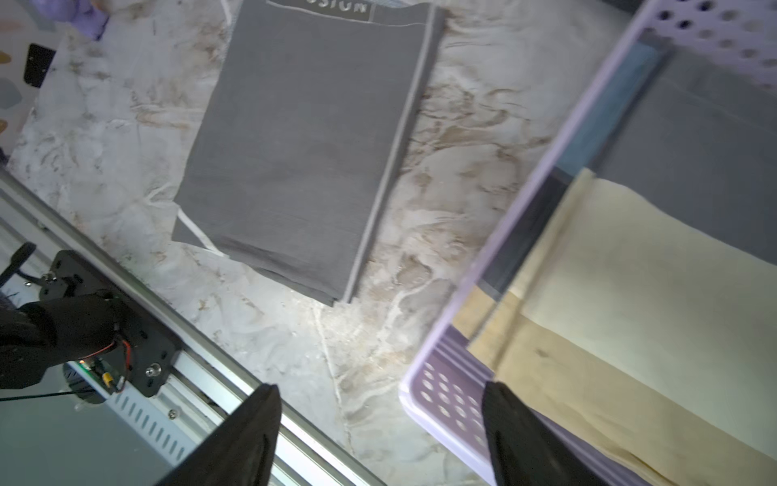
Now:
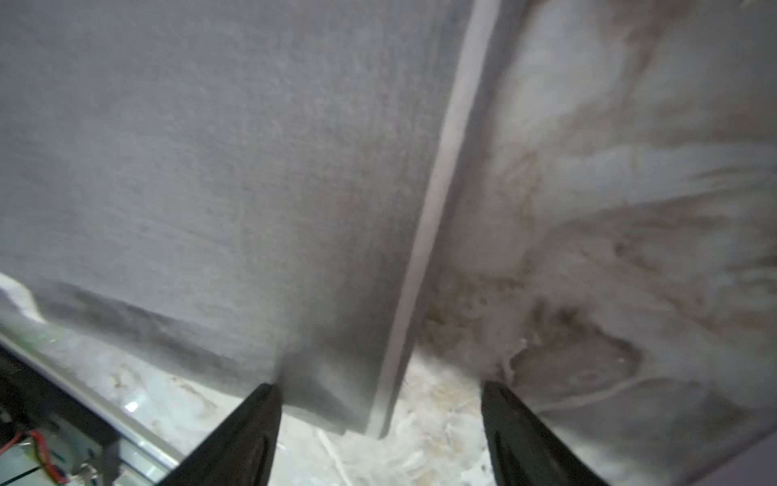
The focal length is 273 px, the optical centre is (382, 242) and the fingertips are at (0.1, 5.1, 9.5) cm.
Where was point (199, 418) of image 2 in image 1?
[249, 324]
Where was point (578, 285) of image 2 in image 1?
[414, 247]
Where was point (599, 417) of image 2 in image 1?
[423, 295]
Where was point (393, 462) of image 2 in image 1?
[349, 333]
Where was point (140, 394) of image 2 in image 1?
[215, 312]
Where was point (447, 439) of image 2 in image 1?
[373, 315]
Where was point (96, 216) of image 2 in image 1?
[255, 212]
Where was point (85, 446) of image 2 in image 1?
[162, 348]
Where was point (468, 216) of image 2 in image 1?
[384, 225]
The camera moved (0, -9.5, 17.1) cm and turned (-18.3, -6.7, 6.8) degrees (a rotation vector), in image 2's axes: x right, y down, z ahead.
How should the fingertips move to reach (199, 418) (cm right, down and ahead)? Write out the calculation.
Same point in image 1: (249, 324)
Lens distortion: small
With the camera's turn undone = (249, 324) rotated by (18.3, 6.7, -6.8) degrees = (296, 245)
Shift in y = 245 − 418 = -173 px
Pixels from centre = 245 − 242 = 3 px
Depth = (focal length × move down − pixels from centre × move ahead) ÷ shift = (273 × (-9.5) − 3 × 17.1) ÷ (-173) = (-2593.5 − 51.3) ÷ (-173) = -2644.8 ÷ (-173) = 15.3 cm
Right of the camera ≈ -10.3 cm
Down from the camera ≈ 9.2 cm
From the fingertips = (right, down, depth) − fingertips = (-10.3, 9.2, 15.3) − (0.1, 5.1, 9.5) = (-10.4, 4.1, 5.8) cm
If I closed now, would that point be between the fingertips? no
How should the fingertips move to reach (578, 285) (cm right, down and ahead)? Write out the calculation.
Same point in image 1: (414, 247)
Lens distortion: small
With the camera's turn undone = (414, 247) rotated by (18.3, 6.7, -6.8) degrees = (445, 150)
Shift in y = 150 − 285 = -135 px
Pixels from centre = 150 − 242 = -92 px
Depth = (focal length × move down − pixels from centre × move ahead) ÷ shift = (273 × (-9.5) − (-92) × 17.1) ÷ (-135) = (-2593.5 − (-1573.2)) ÷ (-135) = -1020.3 ÷ (-135) = 7.6 cm
Right of the camera = (x − centre x) × depth ÷ focal length = (578 − 382) × 7.6 ÷ 273 = 5.5 cm
Down from the camera = (y − centre y) × depth ÷ focal length = (285 − 242) × 7.6 ÷ 273 = 1.2 cm
From the fingertips = (right, down, depth) − fingertips = (5.5, 1.2, 7.6) − (0.1, 5.1, 9.5) = (5.4, -3.9, -1.9) cm
If I closed now, would that point be between the fingertips? no
